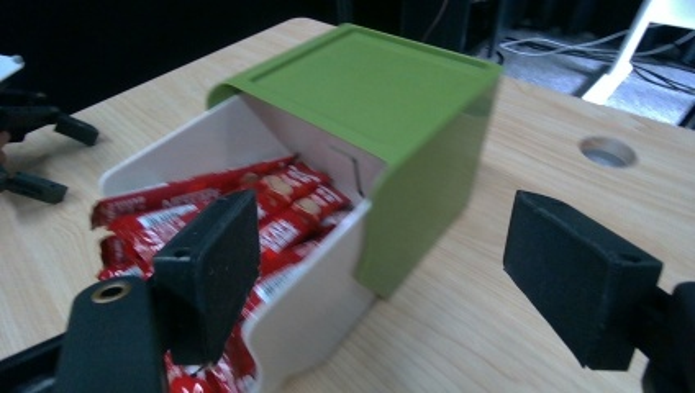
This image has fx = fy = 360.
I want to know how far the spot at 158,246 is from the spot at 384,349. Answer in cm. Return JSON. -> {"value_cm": 15.2}
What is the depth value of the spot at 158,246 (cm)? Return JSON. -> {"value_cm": 19.2}
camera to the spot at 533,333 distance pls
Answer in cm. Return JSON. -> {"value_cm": 23.4}
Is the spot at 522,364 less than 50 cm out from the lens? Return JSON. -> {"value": true}
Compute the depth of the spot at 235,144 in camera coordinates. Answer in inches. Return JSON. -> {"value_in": 10.1}
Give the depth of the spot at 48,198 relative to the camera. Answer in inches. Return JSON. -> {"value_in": 13.4}
